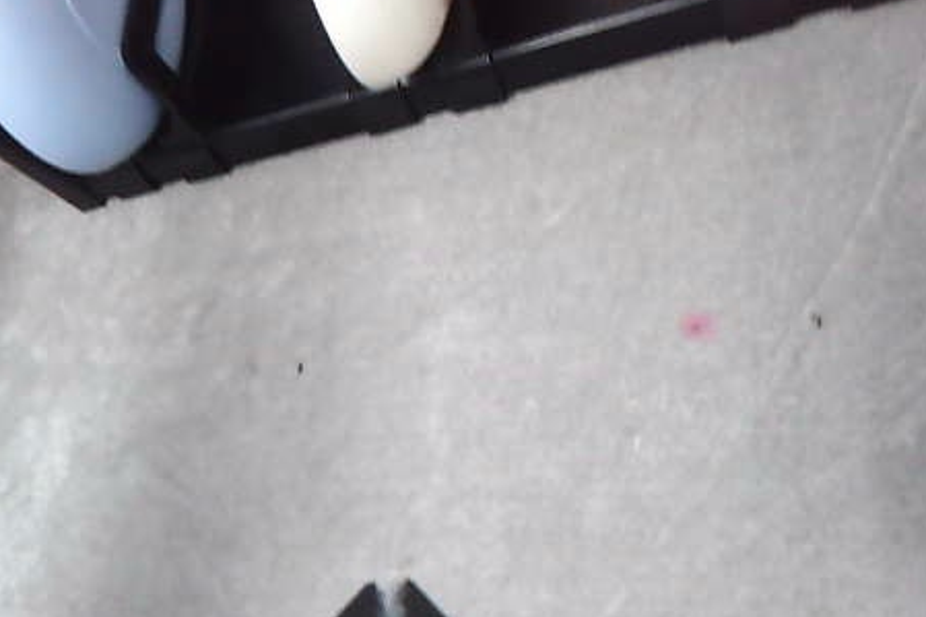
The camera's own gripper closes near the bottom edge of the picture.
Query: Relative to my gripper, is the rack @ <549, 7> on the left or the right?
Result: Right.
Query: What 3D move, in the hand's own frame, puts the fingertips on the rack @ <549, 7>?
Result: 64 mm to the right, 94 mm up, 302 mm forward.
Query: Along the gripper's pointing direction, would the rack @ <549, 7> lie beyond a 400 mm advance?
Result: No.
